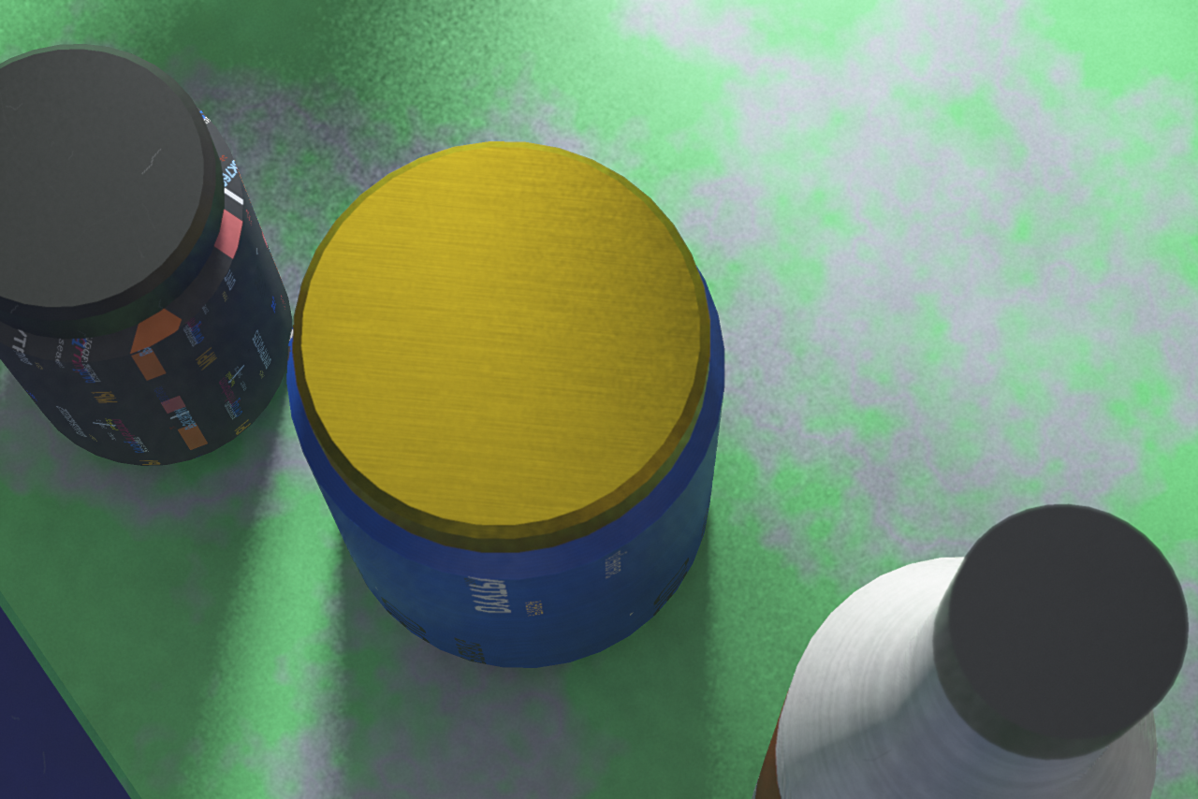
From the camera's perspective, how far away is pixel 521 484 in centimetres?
43.9

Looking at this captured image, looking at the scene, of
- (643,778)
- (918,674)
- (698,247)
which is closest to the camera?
(918,674)

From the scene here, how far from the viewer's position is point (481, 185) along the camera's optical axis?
455 millimetres

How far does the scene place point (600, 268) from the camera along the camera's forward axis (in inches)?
17.74

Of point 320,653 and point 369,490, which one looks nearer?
point 369,490

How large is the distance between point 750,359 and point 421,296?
0.133 metres

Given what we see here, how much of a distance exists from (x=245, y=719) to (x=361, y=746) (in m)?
0.026

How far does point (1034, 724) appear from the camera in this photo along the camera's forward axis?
307 mm

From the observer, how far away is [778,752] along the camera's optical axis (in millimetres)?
417

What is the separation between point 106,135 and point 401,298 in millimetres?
70

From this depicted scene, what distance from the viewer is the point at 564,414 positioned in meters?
0.443

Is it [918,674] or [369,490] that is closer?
[918,674]

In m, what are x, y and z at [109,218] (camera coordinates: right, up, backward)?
(-0.092, 0.034, -0.467)

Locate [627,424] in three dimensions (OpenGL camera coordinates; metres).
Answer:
(0.005, -0.004, -0.442)

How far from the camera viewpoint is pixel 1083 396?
0.560 metres

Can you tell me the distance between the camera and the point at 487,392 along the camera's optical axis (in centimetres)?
44.4
